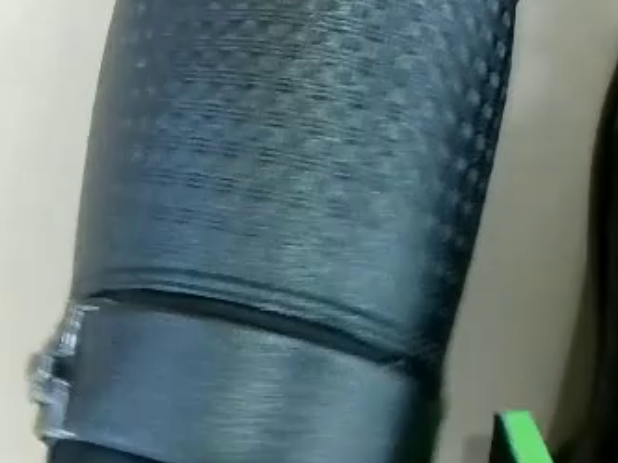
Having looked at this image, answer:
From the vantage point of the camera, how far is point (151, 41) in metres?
0.112

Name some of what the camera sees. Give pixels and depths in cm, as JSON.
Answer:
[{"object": "perforated black shoe", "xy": [302, 158], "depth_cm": 9.9}]

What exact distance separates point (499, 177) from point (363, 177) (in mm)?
79

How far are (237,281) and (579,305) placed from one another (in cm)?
11.9

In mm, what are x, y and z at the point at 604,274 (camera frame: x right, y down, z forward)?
(74, 11, 160)

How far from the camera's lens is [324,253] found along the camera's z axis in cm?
9.6

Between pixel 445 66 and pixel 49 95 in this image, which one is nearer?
pixel 445 66

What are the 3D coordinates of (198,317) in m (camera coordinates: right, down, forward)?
(-0.016, 0.012, 0.094)

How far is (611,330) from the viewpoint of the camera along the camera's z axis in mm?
146

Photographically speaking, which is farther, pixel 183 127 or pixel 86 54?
pixel 86 54

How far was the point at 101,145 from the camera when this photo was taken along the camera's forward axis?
11.6 centimetres

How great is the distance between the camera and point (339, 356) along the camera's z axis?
0.092 m

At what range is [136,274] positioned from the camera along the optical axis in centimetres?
10.1

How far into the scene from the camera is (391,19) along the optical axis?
4.08 inches

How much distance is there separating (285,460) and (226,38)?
65 millimetres

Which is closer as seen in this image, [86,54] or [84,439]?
[84,439]

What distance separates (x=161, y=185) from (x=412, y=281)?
4.1cm

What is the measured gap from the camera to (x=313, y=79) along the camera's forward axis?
102mm
